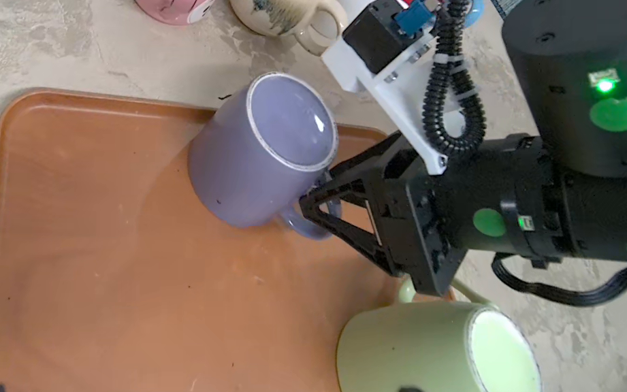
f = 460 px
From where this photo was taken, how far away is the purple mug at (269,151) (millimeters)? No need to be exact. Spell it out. two hundred ninety-seven millimetres
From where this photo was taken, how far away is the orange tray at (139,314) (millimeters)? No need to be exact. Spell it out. two hundred ninety-seven millimetres
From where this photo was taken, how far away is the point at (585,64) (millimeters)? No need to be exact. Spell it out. one hundred eighty-five millimetres
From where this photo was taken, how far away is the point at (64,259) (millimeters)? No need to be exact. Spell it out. two hundred seventy-seven millimetres
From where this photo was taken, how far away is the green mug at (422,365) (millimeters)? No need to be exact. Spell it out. three hundred twenty-four millimetres
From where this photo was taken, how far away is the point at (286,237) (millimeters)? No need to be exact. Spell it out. three hundred eighty-nine millimetres
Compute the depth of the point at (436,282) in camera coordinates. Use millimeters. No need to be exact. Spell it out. two hundred eighty-three millimetres
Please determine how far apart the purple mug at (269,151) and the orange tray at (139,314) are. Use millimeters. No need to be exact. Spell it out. one hundred thirty millimetres
